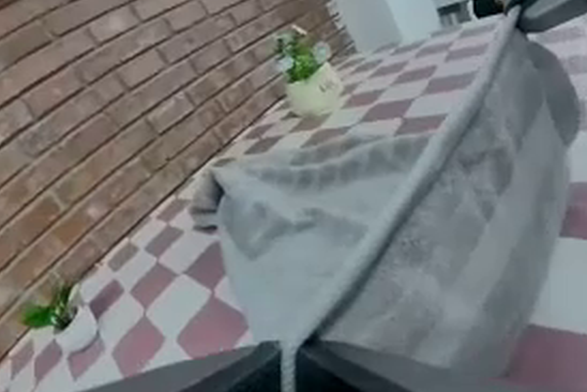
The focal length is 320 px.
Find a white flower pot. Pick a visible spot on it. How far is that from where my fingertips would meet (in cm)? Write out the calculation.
Where the fingertips would meet: pixel (302, 325), depth ≈ 11.0 cm
White flower pot: pixel (313, 97), depth ≈ 66.2 cm
Forward = object depth - fingertip depth = 66.2 - 11.0 = 55.2 cm
Right of the fingertips ≈ 6.2 cm
Down from the fingertips ≈ -22.0 cm
Total distance = √(forward² + right² + down²) = √(55.2² + 6.2² + (-22.0)²) = 59.7 cm
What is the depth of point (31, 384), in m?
0.36
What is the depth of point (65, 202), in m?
0.57
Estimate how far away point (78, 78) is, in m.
0.59
